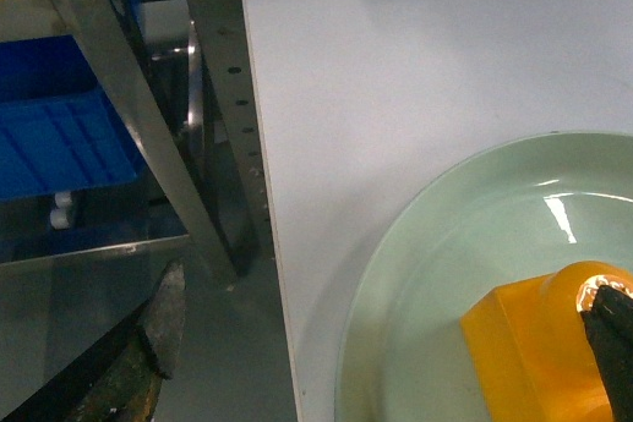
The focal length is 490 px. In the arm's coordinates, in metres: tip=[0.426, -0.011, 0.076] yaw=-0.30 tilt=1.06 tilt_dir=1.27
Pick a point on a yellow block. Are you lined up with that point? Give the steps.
Yellow block: at (540, 374)
Where the gripper would land, going straight down: (367, 365)
Offset right in the picture ~ 0.038 m
Offset up in the picture ~ -0.009 m
Picture right, in the arm's axes = (cos(yaw), sin(yaw)) = (cos(-0.30), sin(-0.30)) = (0.955, -0.296)
Picture up, in the arm's axes = (-sin(yaw), cos(yaw)) = (0.296, 0.955)
Move = offset right * picture right + offset up * picture up = 0.038 * (0.955, -0.296) + (-0.009) * (0.296, 0.955) = (0.034, -0.020) m
New position = tip + move = (0.426, -0.011) + (0.034, -0.020) = (0.460, -0.031) m
Distance to move = sqrt(0.034**2 + (-0.020)**2) = 0.039 m
Lined up (within 0.02 m)? 0.039 >= 0.02, so no
